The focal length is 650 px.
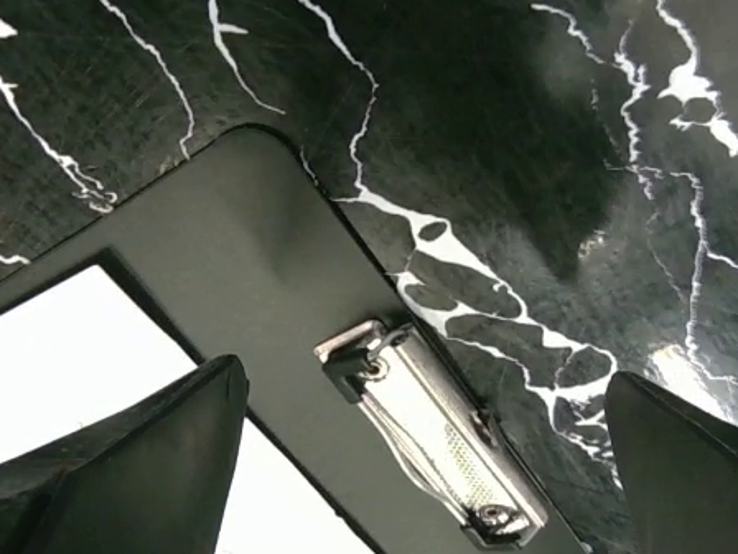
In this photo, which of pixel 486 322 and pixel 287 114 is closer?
pixel 287 114

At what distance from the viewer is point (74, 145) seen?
6.21 inches

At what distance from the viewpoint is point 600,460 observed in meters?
0.198

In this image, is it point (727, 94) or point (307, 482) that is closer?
point (727, 94)

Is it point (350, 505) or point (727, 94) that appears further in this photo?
point (350, 505)

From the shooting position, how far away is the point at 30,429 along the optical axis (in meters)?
0.208

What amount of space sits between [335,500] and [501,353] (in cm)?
8.1

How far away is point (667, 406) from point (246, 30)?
113 mm

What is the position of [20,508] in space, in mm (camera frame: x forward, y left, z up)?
(72, 38, -25)

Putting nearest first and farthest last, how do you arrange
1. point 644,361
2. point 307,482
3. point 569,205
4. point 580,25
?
point 580,25
point 569,205
point 644,361
point 307,482

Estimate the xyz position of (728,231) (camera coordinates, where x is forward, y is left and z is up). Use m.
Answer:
(0.154, -0.090, 0.011)

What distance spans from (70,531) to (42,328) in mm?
121

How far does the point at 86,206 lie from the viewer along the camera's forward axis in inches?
6.53

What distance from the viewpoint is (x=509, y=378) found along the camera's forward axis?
7.22 inches

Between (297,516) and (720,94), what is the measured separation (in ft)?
0.594

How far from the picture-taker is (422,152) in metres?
0.151

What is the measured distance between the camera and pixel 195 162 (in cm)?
15.7

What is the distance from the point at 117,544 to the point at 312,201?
9.0cm

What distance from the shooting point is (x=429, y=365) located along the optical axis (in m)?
0.179

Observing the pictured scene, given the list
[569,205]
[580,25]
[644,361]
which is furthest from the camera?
[644,361]

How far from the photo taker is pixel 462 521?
0.704ft

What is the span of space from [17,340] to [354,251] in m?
0.101

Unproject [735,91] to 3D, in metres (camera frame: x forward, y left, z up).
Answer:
(0.137, -0.081, 0.041)
